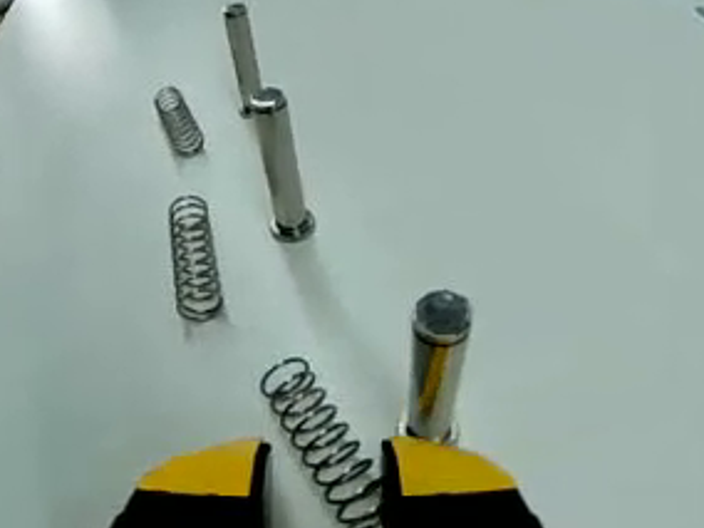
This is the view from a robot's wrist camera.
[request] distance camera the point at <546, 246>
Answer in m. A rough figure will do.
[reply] 0.18
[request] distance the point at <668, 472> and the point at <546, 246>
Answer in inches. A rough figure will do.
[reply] 4
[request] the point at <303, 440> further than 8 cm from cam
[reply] yes
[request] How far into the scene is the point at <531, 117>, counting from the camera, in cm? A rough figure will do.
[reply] 24
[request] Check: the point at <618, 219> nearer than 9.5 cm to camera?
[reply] no
